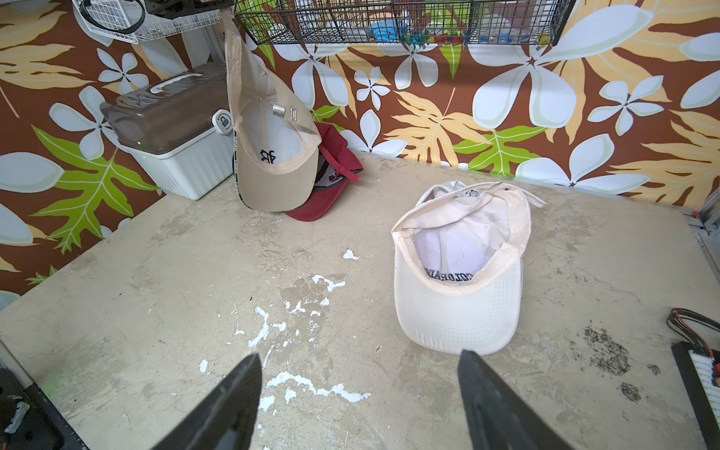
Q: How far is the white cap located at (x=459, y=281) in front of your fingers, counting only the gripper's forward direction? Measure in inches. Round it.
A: 10 inches
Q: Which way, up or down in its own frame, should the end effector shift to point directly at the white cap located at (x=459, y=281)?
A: down
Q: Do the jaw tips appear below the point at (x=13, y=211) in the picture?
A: yes
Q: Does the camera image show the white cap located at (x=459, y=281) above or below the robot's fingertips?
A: above
